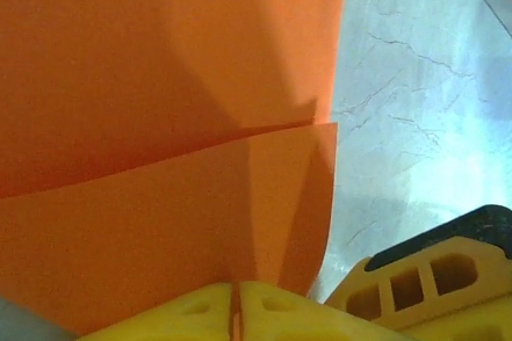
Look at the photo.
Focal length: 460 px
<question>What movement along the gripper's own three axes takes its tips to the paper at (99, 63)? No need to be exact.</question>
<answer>2 centimetres left, 5 centimetres up, 0 centimetres back</answer>
